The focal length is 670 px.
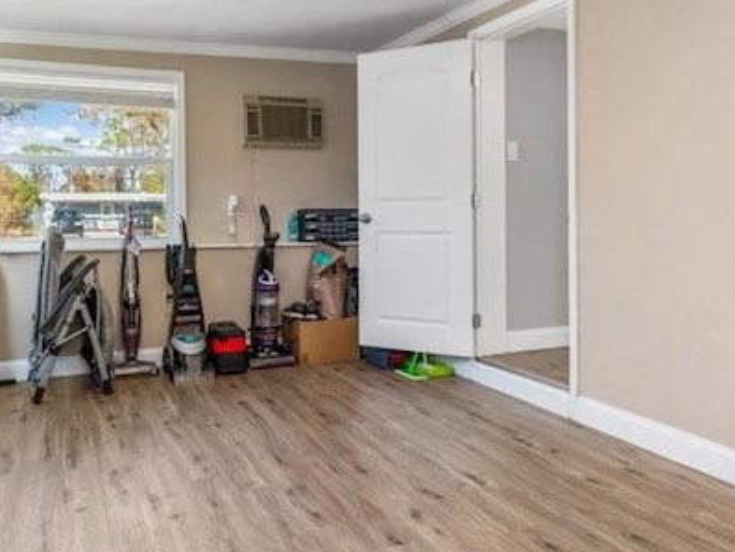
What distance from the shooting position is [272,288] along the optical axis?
4.64m

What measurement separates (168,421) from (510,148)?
261 centimetres

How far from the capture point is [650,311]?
2935mm

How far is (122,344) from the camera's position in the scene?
4.43 m

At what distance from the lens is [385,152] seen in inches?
170

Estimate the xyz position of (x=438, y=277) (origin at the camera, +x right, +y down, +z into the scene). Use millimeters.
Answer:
(437, 4, 4200)

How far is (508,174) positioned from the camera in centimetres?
432

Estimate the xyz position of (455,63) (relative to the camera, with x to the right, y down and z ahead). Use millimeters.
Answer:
(529, -1290, 3994)

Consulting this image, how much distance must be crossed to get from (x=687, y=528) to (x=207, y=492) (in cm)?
165

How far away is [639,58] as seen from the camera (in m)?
2.88

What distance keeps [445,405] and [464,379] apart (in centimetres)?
58

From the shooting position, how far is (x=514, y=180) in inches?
171

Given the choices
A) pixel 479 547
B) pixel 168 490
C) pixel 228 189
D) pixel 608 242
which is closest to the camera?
pixel 479 547

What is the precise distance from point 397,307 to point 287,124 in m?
1.61

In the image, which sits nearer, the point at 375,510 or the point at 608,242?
the point at 375,510

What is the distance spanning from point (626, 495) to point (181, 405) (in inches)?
89.5

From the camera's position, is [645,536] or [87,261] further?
[87,261]

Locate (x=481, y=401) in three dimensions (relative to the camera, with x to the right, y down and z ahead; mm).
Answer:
(614, 676, 3752)

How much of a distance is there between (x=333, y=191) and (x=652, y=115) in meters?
2.74

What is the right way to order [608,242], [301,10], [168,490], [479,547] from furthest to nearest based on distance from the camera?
[301,10] → [608,242] → [168,490] → [479,547]

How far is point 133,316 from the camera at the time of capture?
14.3 feet

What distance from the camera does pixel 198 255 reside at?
471 cm
